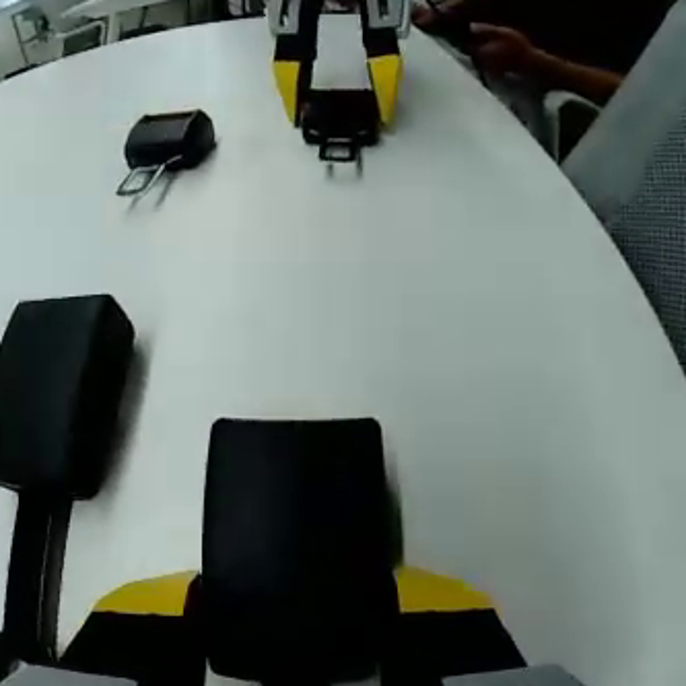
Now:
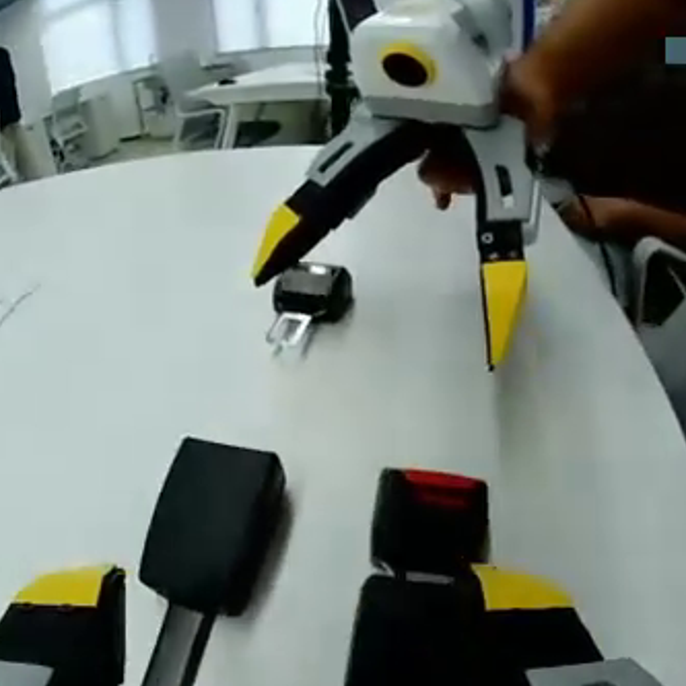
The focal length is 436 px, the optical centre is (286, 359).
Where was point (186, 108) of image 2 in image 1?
[65, 28]
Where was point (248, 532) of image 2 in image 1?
[83, 387]
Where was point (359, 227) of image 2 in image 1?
[225, 83]
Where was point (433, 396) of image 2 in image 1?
[305, 218]
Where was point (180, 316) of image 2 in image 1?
[35, 198]
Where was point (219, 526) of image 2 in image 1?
[51, 386]
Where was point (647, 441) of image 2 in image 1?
[573, 253]
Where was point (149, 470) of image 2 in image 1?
out of view
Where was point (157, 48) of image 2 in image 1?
out of view
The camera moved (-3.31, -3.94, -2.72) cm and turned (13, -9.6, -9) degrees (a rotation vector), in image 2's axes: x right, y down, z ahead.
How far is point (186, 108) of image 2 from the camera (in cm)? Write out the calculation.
Same point in image 1: (65, 28)
Lens distortion: too large to triangulate
Depth by eye ~ 195.5 cm
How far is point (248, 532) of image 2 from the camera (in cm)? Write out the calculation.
Same point in image 1: (83, 387)
Lens distortion: too large to triangulate
Depth by eye ~ 17.0 cm
